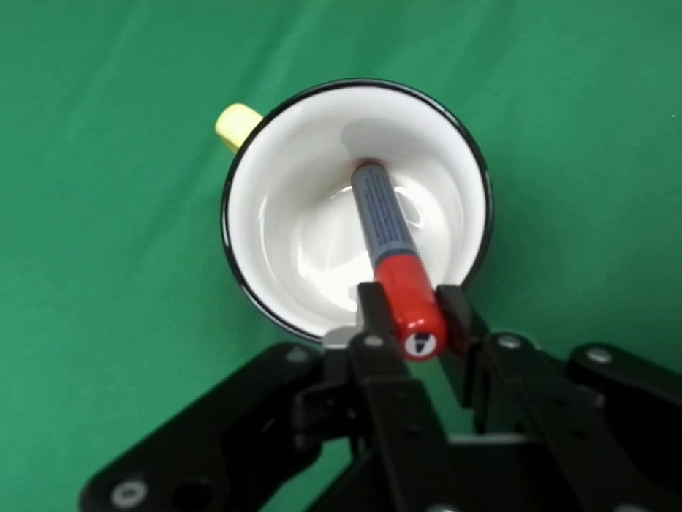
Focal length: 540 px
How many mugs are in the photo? Just one
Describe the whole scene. A black gripper holds a marker with a red cap and a grey barrel over a mug, with the far end of the marker inside it. The mug has a white interior, a black rim and a yellow handle. It sits on a lightly creased green surface.
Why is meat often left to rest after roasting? Resting helps the meat keep its juices when it is cut.
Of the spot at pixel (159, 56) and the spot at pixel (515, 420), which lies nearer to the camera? The spot at pixel (515, 420) is closest.
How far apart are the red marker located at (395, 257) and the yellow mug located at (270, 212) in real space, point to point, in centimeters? Estimated: 5.9 cm.
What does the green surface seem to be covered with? It seems to be covered with fabric, as there are soft creases in it.
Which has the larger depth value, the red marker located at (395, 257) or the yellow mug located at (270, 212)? The yellow mug is deeper.
